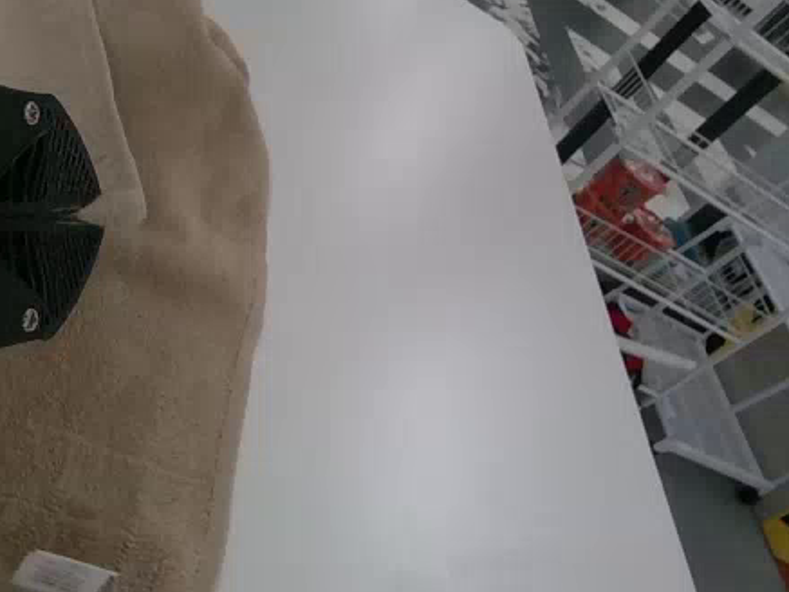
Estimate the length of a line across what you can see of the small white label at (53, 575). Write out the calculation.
Real span ≈ 2.7 cm
Edge pixels: (19, 566), (101, 588)
Span in pixels = √((101 − 19)² + (588 − 566)²) = 85 px
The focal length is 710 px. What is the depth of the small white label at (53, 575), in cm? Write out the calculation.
Distance = focal length × real span / span in pixels = 710 × 2.7 / 85 = 22.6 cm
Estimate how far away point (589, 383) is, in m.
0.483
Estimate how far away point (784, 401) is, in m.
2.030
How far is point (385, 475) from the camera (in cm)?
34.1
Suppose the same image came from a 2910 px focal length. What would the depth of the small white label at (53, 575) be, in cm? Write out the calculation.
Distance = focal length × real span / span in pixels = 2910 × 2.7 / 85 = 92.4 cm
